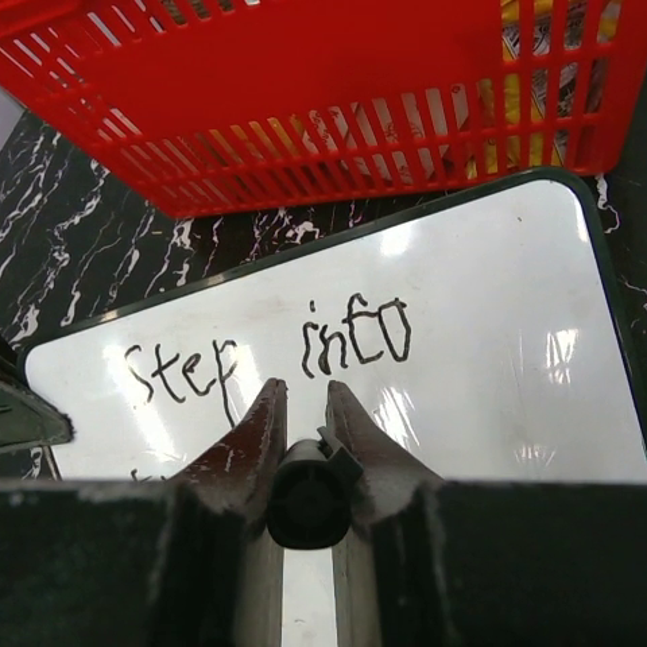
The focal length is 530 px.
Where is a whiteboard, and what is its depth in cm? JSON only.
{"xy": [460, 313], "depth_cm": 22.8}
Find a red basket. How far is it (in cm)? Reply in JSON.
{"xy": [223, 107], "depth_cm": 34.8}
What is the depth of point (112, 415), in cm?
28.0
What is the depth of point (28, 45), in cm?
31.7
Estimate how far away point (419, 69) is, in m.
0.30
